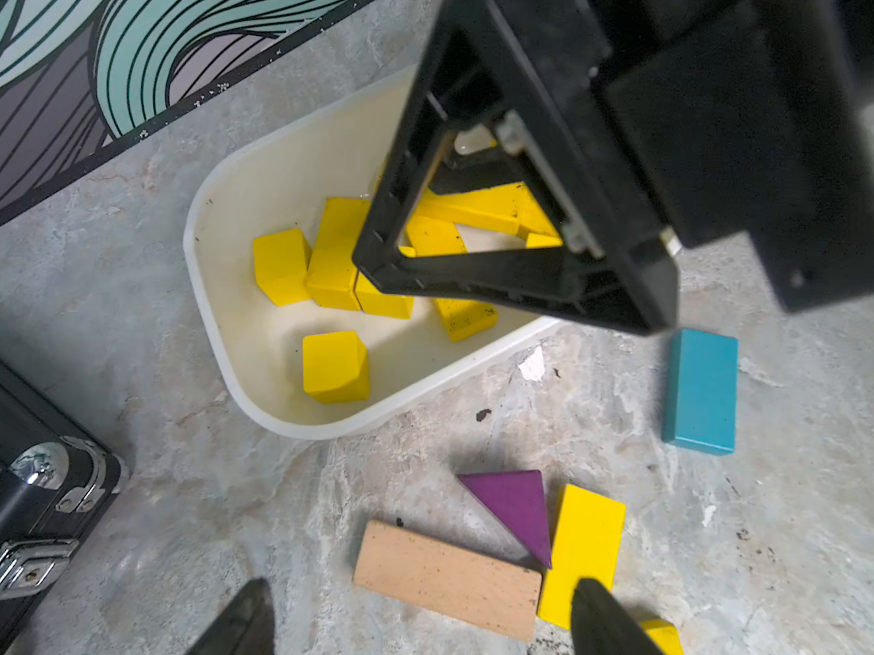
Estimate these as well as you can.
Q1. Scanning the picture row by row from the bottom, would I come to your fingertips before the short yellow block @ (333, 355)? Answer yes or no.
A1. yes

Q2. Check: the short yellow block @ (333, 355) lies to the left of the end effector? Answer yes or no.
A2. yes

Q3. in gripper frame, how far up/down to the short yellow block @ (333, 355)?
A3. down: 2.6 cm

